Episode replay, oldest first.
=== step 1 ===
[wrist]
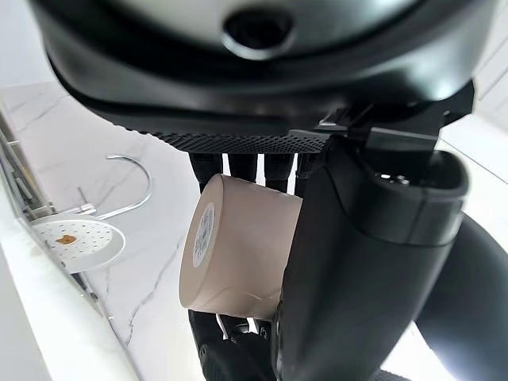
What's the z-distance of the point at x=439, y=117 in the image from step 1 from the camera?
approx. 0.056 m
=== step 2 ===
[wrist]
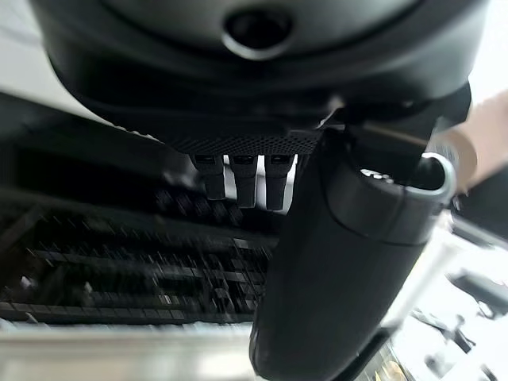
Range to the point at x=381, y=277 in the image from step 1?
approx. 0.062 m
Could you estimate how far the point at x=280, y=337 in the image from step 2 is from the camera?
approx. 0.088 m
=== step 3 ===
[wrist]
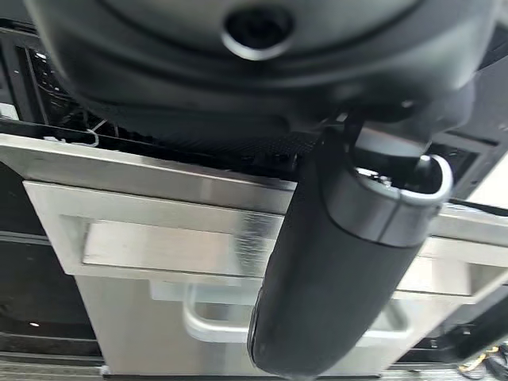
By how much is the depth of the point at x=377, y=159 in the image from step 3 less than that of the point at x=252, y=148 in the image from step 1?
0.042 m
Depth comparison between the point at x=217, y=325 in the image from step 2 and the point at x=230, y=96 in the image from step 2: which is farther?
the point at x=217, y=325 in the image from step 2
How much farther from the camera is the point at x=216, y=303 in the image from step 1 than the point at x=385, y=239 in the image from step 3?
0.051 m
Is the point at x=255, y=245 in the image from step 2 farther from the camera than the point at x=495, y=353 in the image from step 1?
yes
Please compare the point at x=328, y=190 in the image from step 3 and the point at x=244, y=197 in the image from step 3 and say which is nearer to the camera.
the point at x=328, y=190 in the image from step 3
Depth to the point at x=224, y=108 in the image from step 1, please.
approx. 0.058 m
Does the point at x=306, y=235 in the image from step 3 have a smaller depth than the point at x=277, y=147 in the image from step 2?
yes
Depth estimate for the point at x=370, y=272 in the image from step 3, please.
approx. 0.068 m
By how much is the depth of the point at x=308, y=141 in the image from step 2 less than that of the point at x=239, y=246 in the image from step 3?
0.052 m
